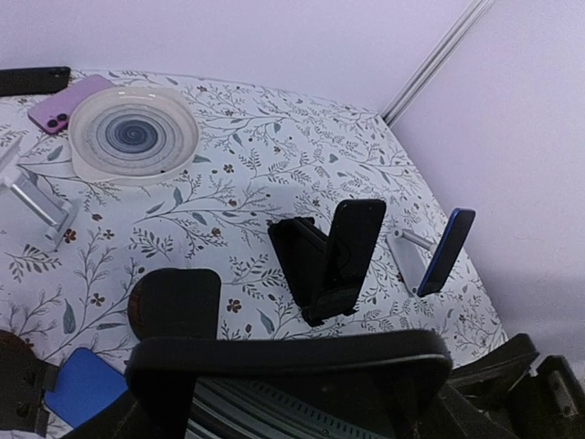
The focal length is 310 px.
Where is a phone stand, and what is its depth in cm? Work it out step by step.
Position in the image: (299, 242)
Endpoints: (300, 217), (338, 313)
Size in the image = √((338 - 300)² + (313 - 217)²) = 103 px
Actual size ≈ 13.0 cm
Depth = focal length · actual size / size in the image = 310 · 13.0 / 103 = 39.1 cm
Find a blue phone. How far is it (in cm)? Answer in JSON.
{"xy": [90, 384], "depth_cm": 20.8}
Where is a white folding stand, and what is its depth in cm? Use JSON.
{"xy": [58, 212], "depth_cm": 25.7}
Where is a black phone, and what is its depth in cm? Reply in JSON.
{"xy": [462, 219], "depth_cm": 40.1}
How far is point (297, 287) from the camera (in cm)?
37.1
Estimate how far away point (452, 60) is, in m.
0.645
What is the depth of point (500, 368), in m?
0.146
